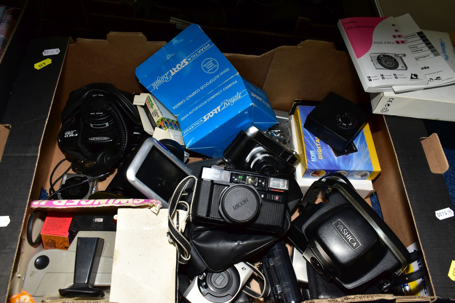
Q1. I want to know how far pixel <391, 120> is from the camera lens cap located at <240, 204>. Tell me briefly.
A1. About 263mm.

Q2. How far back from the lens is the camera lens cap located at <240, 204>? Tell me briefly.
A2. Maybe 502mm.

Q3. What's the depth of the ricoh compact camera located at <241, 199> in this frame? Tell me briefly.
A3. The camera is 505mm from the ricoh compact camera located at <241, 199>.

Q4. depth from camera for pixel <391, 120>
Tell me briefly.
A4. 585mm or so.

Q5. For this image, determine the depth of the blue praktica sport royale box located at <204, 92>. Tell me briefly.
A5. I'd say 634mm.

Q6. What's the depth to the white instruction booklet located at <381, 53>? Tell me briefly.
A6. It's 579mm away.

